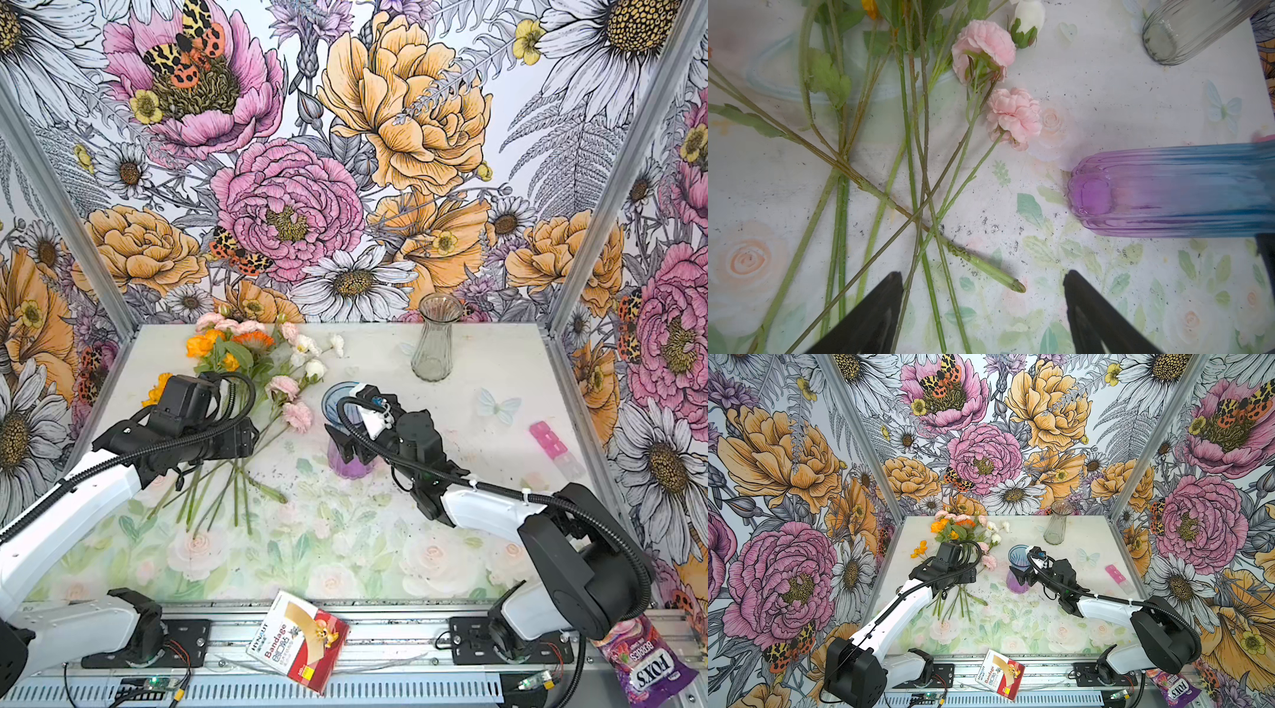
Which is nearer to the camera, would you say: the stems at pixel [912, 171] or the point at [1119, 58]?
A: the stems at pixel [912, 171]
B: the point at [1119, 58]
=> A
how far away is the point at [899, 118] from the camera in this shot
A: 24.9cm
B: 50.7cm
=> A
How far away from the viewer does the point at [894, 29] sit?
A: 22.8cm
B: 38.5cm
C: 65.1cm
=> A
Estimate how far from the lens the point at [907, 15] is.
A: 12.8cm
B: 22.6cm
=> B
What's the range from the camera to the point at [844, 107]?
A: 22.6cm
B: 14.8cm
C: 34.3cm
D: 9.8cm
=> A
